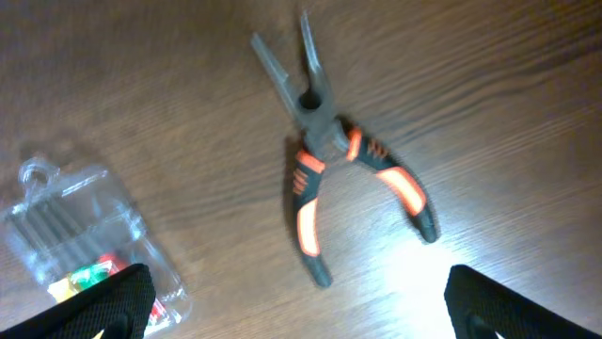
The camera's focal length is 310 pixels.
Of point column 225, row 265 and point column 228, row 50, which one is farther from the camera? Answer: Point column 225, row 265 is the farther one.
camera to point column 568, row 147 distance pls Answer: About 20.1 cm.
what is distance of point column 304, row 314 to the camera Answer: 22.3 cm from the camera.
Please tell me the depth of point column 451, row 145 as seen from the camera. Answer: 19.6 cm, roughly.
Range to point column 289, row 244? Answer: The camera is 20.8 cm from point column 289, row 244.
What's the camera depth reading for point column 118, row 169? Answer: It's 19.0 cm away.
